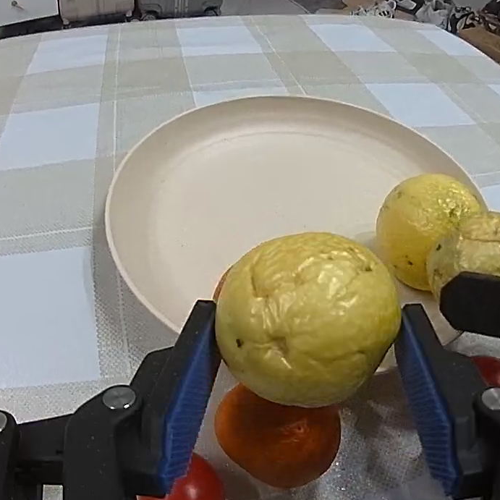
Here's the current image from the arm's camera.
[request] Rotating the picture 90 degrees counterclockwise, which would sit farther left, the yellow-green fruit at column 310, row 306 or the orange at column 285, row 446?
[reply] the yellow-green fruit
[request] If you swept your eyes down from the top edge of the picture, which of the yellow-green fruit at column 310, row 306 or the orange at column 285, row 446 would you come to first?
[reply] the yellow-green fruit
